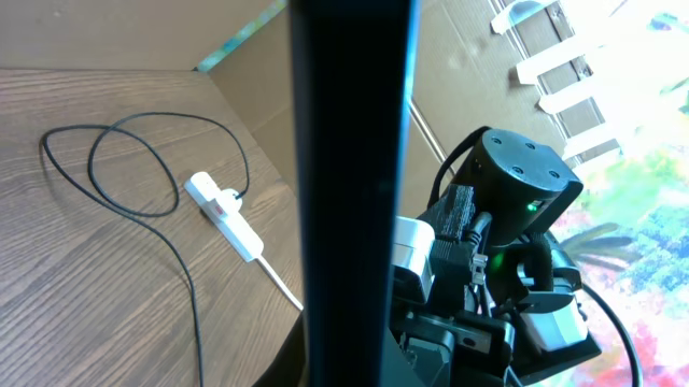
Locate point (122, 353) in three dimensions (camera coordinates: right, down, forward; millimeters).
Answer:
(-274, 195, 425)

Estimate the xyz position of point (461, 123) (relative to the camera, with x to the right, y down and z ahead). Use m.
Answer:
(0.320, -0.197, 0.966)

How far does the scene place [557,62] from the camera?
2.938 feet

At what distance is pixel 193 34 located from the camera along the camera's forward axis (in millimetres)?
760

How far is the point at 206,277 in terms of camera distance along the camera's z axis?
1.975ft

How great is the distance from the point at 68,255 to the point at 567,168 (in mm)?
534

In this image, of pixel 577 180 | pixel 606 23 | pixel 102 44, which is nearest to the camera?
pixel 577 180

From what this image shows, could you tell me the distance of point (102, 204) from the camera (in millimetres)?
504

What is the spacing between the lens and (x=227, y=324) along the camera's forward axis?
0.589 meters

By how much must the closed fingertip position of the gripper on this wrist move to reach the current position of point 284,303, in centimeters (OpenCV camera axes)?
(-13.0, 20.2, 65.7)

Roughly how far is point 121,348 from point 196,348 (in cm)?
11.1

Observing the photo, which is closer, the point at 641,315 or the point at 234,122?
the point at 234,122

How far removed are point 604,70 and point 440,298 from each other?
101.4 cm

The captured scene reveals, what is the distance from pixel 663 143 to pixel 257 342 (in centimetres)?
113.3

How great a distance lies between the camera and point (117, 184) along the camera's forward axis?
54.5 centimetres

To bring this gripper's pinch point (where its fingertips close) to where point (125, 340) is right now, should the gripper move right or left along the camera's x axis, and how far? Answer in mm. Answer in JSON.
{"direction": "left", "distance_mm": 275}

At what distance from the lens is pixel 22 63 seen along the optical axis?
50.2 cm

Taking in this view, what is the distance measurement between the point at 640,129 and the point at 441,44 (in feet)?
1.898

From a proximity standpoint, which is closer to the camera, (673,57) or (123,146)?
(123,146)

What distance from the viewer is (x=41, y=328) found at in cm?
37.0

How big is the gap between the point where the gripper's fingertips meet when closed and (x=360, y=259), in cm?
4.9

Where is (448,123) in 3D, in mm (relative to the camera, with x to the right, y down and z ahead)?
(285, -197, 970)

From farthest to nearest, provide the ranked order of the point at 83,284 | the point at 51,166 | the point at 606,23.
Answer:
the point at 606,23 > the point at 51,166 > the point at 83,284

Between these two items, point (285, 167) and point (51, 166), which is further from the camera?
point (285, 167)

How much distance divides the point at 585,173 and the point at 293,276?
33.25 inches

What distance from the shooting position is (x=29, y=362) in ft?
1.143

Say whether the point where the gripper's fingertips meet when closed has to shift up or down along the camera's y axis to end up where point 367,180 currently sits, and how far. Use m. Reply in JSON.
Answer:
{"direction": "up", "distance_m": 0.036}
